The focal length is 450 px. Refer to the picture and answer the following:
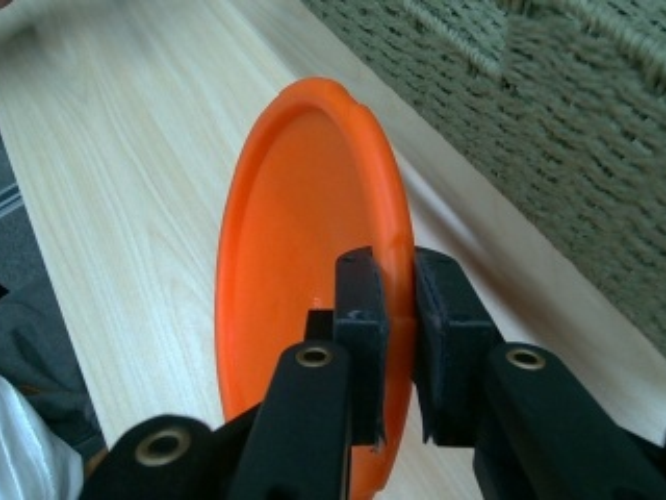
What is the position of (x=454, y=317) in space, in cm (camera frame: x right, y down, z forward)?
(2.0, 1.1, 7.4)

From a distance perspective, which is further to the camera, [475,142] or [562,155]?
[475,142]

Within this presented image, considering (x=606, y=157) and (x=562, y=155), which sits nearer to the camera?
(x=606, y=157)

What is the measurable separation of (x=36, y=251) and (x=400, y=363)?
1369 mm

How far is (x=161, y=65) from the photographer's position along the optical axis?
0.35 metres

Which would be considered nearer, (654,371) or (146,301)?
(654,371)

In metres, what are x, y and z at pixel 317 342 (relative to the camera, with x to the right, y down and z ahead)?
(-0.002, 0.015, 0.074)

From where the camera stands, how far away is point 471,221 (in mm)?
246

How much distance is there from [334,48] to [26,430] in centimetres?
34.1

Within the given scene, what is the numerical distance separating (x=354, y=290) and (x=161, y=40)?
14.13 inches

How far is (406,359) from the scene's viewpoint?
0.09m

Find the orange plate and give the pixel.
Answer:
(306, 240)

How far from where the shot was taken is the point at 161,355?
25.4 centimetres

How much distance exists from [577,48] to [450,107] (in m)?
0.10

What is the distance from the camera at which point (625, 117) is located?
14.6 cm

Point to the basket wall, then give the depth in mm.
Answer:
(615, 157), 160 mm

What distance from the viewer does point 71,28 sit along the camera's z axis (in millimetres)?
398

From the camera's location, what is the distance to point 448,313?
0.246ft

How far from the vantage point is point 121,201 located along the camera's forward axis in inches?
12.01
